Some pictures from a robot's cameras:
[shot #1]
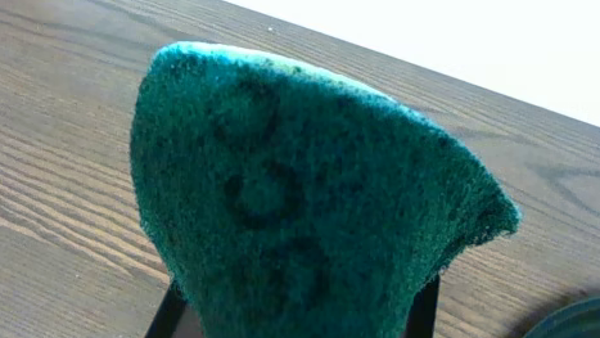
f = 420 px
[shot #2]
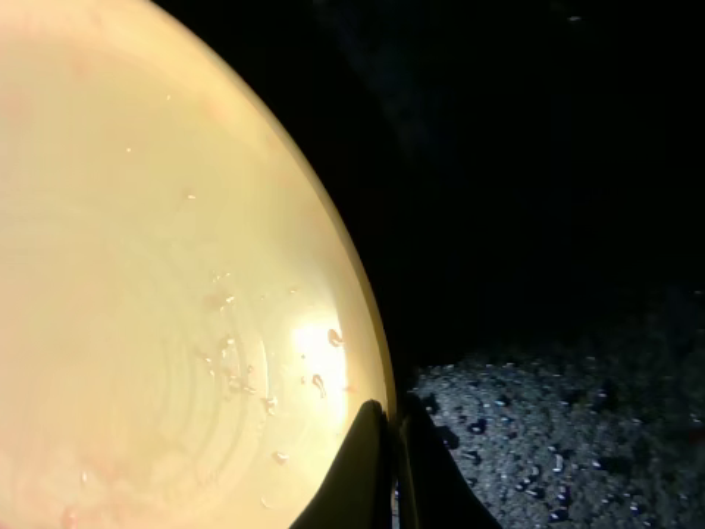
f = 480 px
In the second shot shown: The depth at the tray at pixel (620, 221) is 9.0 centimeters.
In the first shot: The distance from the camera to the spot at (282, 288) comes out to 6.0 centimeters.
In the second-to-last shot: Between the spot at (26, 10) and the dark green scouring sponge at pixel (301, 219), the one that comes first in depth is the dark green scouring sponge at pixel (301, 219).
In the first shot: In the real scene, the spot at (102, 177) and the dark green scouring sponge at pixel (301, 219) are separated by 36.3 centimeters, point to point.
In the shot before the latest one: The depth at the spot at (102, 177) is 37.5 centimeters.
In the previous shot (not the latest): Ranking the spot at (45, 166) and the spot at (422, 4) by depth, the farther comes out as the spot at (422, 4).
